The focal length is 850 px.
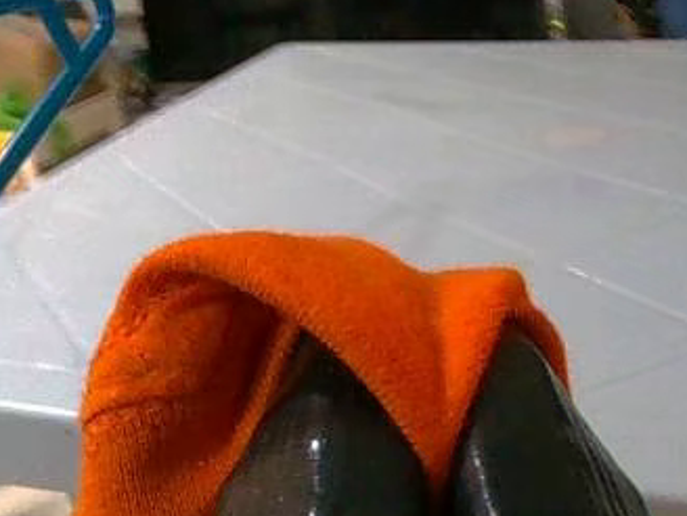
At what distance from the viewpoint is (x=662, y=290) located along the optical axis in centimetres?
37.5

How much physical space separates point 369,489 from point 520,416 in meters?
0.014

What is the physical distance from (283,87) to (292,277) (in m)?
0.763

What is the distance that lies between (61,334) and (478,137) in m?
0.341

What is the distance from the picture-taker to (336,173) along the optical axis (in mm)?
553

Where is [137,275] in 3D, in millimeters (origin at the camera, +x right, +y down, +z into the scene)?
(-21, 2, 88)

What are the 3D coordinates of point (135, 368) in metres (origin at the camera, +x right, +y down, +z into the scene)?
(-0.020, 0.011, 0.082)

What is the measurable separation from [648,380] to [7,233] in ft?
1.200

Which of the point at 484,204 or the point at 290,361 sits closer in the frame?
the point at 290,361

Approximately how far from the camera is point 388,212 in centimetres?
48.2

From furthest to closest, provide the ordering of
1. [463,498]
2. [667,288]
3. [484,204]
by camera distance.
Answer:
[484,204] > [667,288] > [463,498]

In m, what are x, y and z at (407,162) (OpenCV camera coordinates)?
(0.041, -0.062, 0.565)

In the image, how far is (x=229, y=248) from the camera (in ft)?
0.257

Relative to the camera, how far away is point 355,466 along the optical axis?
6.2 centimetres

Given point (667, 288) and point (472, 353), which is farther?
point (667, 288)

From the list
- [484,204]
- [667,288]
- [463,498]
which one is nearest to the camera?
[463,498]

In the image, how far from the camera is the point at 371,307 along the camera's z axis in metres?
0.072

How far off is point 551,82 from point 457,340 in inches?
30.54

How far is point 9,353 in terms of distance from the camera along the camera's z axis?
1.196 ft

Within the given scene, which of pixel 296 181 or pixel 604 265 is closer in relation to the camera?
pixel 604 265

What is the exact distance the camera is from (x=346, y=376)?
7.1 cm

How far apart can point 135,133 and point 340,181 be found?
235 millimetres

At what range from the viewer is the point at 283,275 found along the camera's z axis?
73 millimetres
